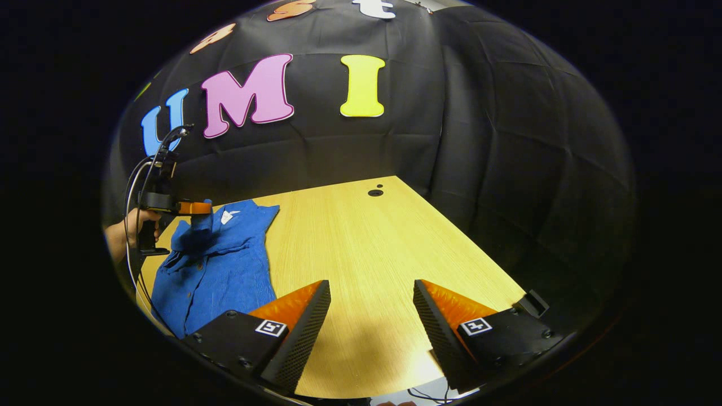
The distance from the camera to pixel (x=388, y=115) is 57.5 cm.
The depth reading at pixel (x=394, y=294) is 27.8 cm.
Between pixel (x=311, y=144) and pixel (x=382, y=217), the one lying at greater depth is pixel (x=311, y=144).
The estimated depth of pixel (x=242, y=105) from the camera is 40.4 cm.
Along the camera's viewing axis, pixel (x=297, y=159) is 61.3 cm out.
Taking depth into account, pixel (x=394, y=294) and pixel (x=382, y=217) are 25.9 cm apart.
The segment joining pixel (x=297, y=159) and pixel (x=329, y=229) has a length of 33.7 cm.
